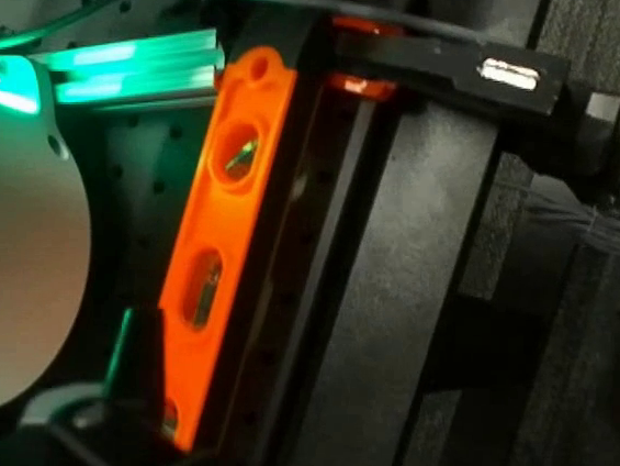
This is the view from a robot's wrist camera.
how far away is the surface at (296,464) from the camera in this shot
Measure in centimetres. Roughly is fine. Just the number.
33
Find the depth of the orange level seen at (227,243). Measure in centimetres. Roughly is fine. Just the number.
31
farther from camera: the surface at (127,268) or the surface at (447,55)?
surface at (127,268)
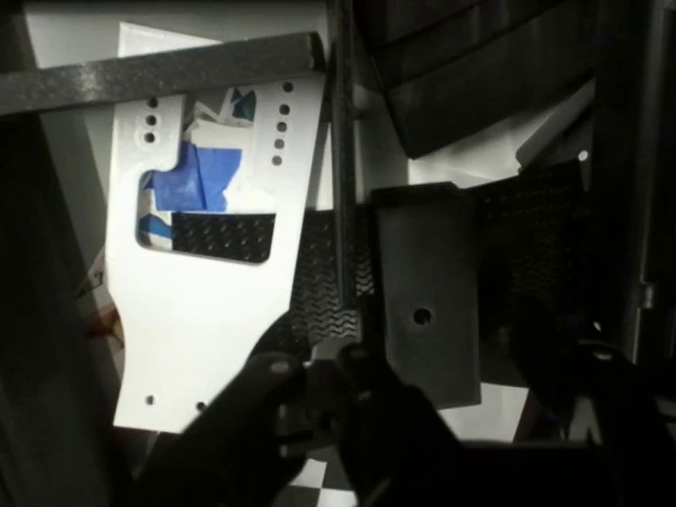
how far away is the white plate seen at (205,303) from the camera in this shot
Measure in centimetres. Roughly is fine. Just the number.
20
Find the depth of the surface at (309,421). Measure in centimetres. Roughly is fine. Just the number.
12
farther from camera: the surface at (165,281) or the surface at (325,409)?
surface at (165,281)
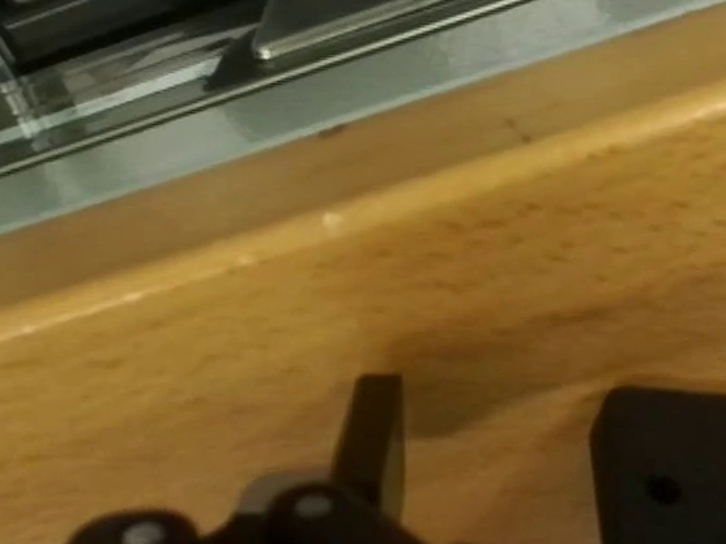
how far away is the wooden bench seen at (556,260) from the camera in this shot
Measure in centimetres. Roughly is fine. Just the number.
15
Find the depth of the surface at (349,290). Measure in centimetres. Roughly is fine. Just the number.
16
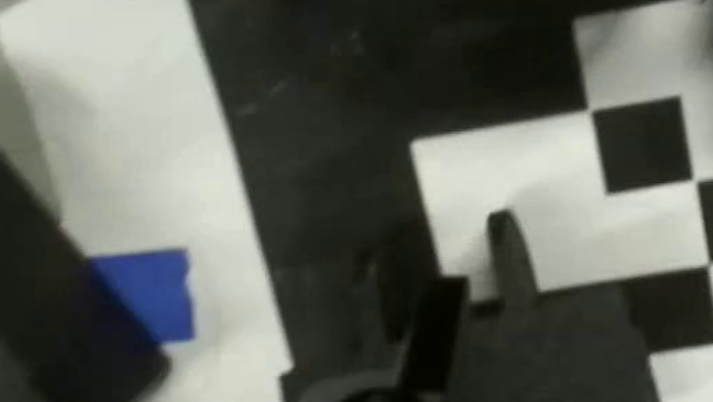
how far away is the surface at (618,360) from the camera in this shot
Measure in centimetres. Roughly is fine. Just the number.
20
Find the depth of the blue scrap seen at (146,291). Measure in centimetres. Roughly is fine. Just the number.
26
